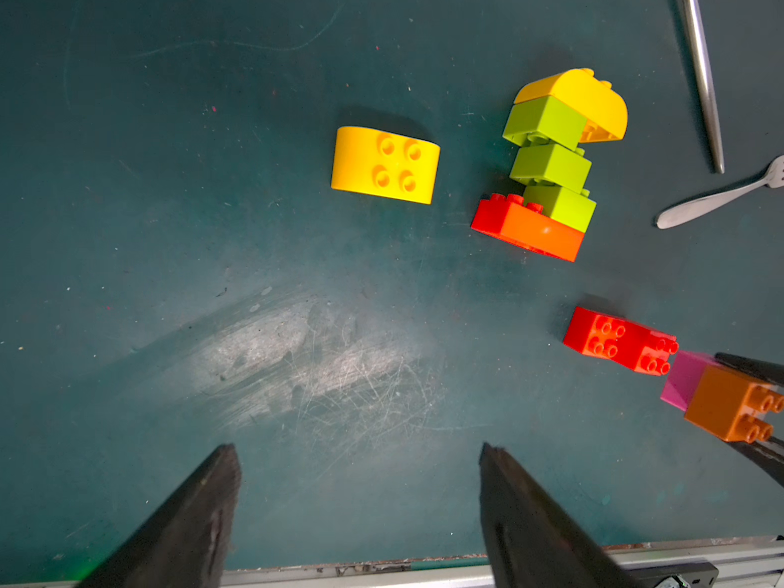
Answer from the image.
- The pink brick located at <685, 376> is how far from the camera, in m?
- ~0.210 m
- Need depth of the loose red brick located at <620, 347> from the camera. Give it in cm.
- ~26.8 cm
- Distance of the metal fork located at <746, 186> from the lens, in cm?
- ~29.6 cm
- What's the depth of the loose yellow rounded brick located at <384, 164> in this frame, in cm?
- ~18.4 cm
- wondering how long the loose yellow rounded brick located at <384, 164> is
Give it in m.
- ~0.059 m
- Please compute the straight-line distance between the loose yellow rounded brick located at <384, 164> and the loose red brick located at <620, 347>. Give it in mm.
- ~238 mm
